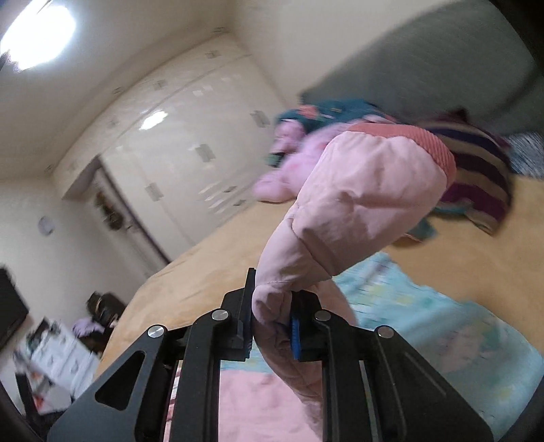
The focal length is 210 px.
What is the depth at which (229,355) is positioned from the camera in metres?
0.06

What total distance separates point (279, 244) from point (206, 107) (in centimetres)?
266.7

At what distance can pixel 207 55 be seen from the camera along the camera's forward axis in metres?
1.99

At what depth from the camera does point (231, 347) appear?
0.06m

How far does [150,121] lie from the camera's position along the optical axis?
205.5 cm

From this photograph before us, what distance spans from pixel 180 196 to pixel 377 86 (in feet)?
7.60

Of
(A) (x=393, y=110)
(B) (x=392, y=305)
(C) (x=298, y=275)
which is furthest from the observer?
(A) (x=393, y=110)

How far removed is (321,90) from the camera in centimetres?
136.3

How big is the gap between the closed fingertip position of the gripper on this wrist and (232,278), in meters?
0.71

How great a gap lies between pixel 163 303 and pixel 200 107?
224.1 cm

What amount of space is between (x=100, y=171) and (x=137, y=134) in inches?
33.94

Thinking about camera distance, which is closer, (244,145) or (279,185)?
(279,185)

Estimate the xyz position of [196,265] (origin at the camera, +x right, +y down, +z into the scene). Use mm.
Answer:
(-448, 252, 1193)

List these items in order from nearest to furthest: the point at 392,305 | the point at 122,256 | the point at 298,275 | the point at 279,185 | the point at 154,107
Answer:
the point at 298,275, the point at 392,305, the point at 279,185, the point at 154,107, the point at 122,256

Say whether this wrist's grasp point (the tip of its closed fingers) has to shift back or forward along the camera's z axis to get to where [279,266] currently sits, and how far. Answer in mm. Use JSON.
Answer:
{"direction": "back", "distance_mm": 46}

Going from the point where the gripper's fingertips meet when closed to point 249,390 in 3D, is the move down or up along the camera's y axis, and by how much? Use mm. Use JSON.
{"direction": "down", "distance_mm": 262}

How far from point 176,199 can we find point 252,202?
3.108 ft

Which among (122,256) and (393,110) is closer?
(393,110)

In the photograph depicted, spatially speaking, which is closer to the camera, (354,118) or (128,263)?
(354,118)

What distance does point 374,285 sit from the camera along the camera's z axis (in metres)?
0.38

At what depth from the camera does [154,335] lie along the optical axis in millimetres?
60

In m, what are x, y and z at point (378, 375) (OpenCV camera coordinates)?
(0.035, 0.050, 0.048)

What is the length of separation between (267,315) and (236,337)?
1.6cm

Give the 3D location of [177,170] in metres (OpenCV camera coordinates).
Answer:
(-1.132, -0.644, 2.297)

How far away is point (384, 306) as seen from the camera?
32.1 cm

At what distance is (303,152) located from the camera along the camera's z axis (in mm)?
743

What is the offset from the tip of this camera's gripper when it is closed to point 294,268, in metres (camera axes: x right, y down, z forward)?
(0.008, -0.019, -0.046)
